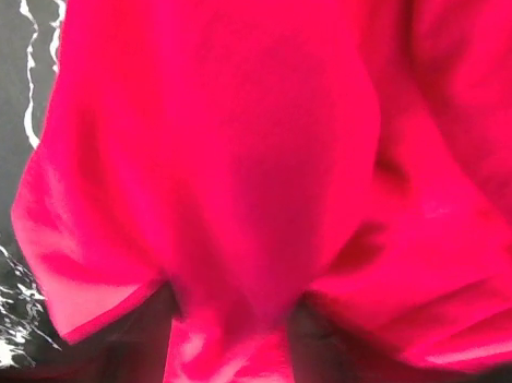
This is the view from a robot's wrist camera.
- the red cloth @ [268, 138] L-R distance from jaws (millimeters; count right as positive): +10
